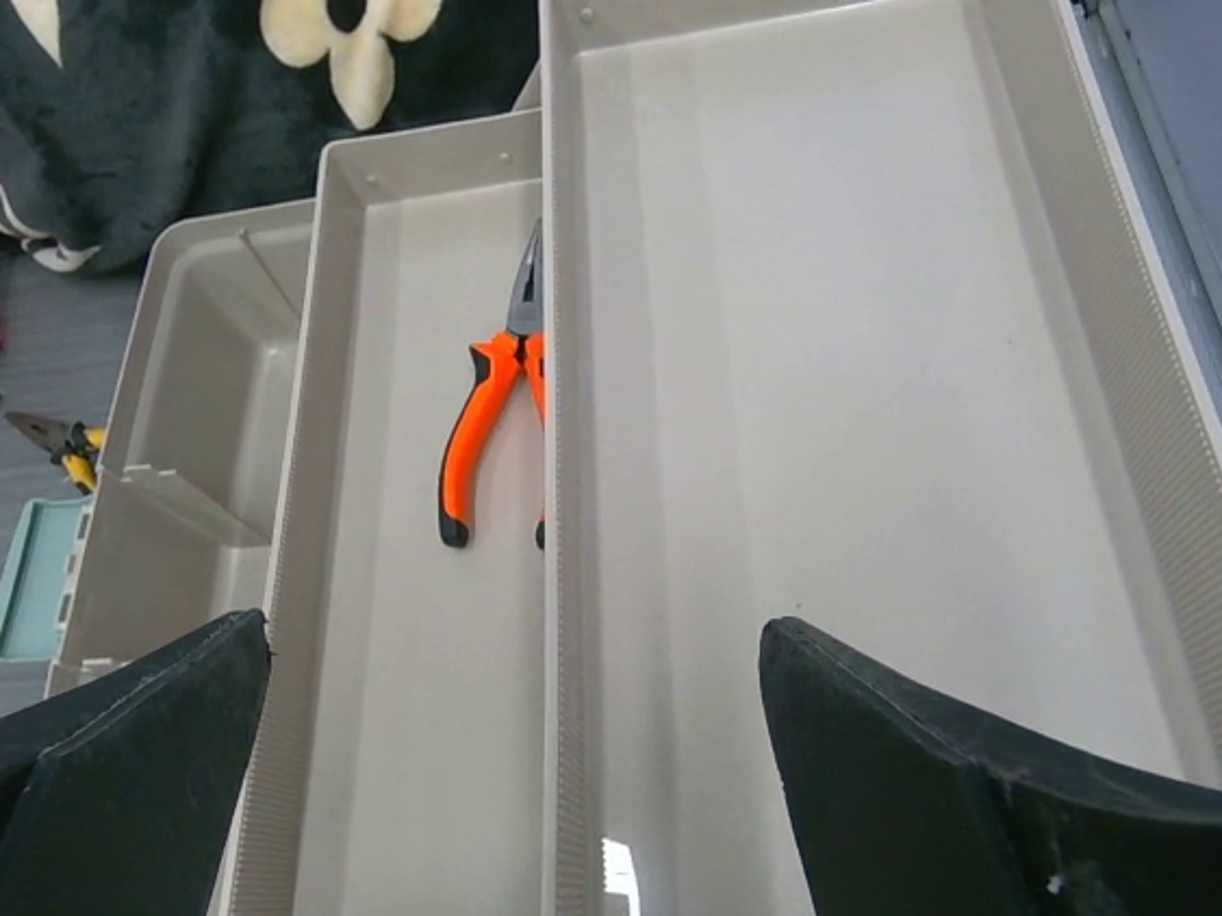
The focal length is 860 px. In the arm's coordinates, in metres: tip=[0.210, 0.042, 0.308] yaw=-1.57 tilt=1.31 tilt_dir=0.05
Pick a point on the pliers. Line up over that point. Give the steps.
Pliers: at (506, 357)
Where the gripper would land: (587, 734)
Offset right in the image ≈ -0.038 m
Offset up in the image ≈ 0.173 m
Image right, in the arm's axes = (cos(yaw), sin(yaw)) = (cos(-1.57), sin(-1.57)) = (0.001, -1.000)
Image up, in the arm's axes = (-sin(yaw), cos(yaw)) = (1.000, 0.001)
Move = offset right × image right + offset up × image up = -0.038 × (0.001, -1.000) + 0.173 × (1.000, 0.001) = (0.173, 0.038) m
Goal = tip + move = (0.210, 0.042) + (0.173, 0.038) = (0.383, 0.080) m
Length of the move = √(0.173² + 0.038²) = 0.177 m
Lined up before moving (within 0.02 m)? 0.177 ≥ 0.02, so no
